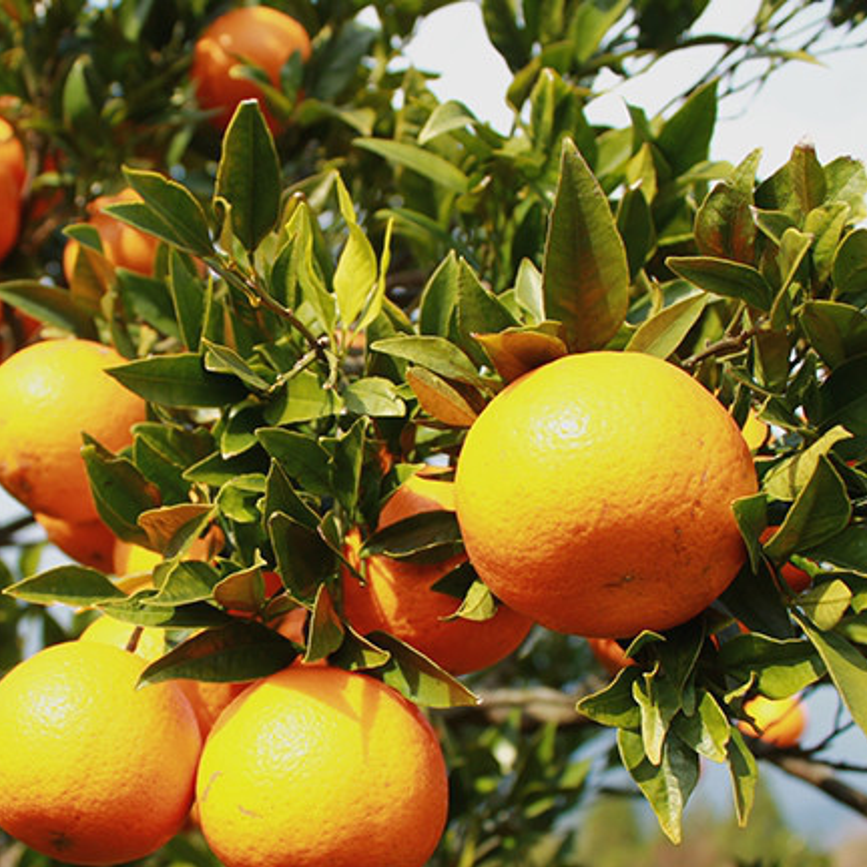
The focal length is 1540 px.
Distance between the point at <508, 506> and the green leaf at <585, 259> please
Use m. 0.074
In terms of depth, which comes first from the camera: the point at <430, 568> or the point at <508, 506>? point at <508, 506>
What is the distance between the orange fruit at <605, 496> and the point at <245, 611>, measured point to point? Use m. 0.123
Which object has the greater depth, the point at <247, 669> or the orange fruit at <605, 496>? point at <247, 669>
